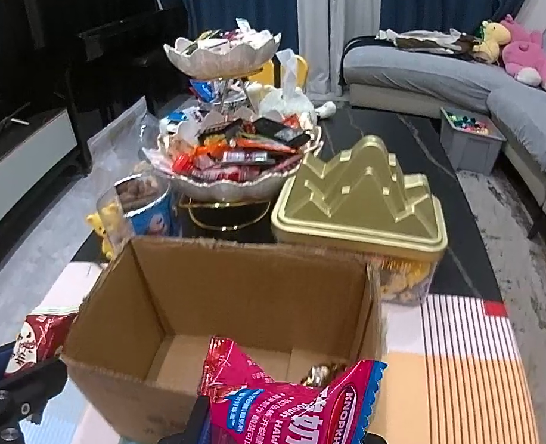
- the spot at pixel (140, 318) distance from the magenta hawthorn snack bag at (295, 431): 32.8 cm
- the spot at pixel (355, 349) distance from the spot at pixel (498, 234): 117.1 cm
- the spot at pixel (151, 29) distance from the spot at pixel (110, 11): 36.2 cm
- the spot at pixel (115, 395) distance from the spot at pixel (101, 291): 9.8 cm
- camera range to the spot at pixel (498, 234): 121.4 cm
